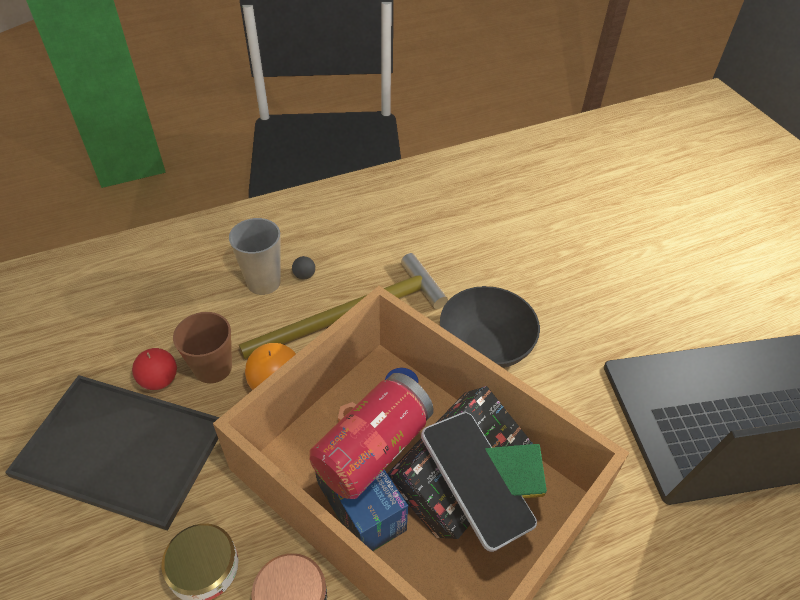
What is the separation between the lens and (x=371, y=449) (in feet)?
2.56

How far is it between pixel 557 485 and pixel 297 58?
1537mm

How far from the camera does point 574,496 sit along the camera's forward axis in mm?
902

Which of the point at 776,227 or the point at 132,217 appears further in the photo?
the point at 132,217

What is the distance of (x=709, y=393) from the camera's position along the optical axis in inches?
39.39

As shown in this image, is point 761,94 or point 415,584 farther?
point 761,94

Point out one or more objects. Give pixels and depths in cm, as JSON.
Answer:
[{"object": "cup", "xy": [259, 263], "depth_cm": 105.7}]

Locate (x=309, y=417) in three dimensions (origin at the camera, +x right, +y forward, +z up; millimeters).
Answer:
(-128, 973, -166)

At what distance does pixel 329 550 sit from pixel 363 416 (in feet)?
0.54

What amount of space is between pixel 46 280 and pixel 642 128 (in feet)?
3.88

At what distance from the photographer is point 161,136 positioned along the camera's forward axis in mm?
2831

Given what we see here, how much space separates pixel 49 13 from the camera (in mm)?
2110

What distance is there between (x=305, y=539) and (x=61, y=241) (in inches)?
77.36

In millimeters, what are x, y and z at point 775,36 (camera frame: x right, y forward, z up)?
(769, 1408, 540)

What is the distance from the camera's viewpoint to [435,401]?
0.99 meters

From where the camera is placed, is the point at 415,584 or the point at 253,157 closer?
the point at 415,584

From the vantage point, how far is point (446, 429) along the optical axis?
826mm

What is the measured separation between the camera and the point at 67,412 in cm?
97.1
